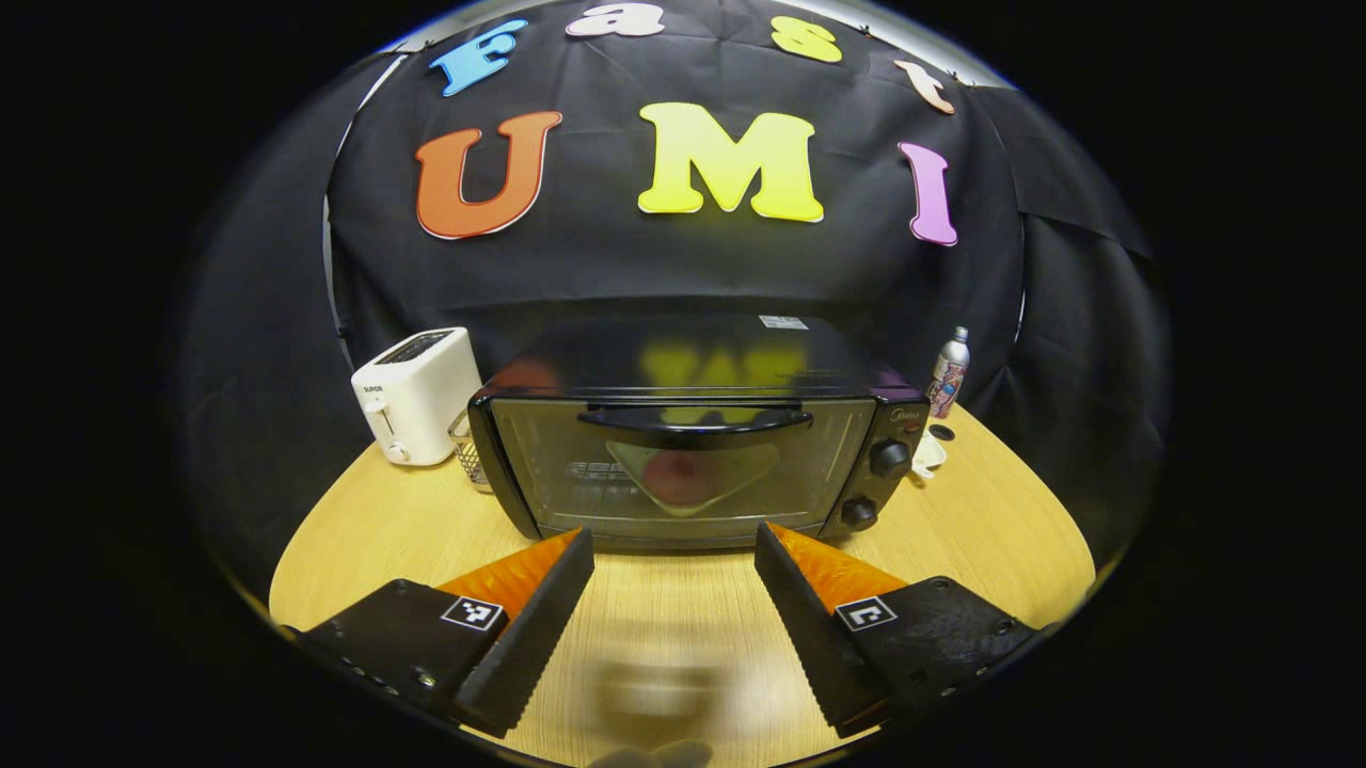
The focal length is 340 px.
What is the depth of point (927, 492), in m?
0.321
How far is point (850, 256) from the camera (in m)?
0.532
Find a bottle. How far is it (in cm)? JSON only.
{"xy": [951, 366], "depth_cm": 43.0}
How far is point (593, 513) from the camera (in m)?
0.239
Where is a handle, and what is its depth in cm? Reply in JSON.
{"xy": [704, 428], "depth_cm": 17.5}
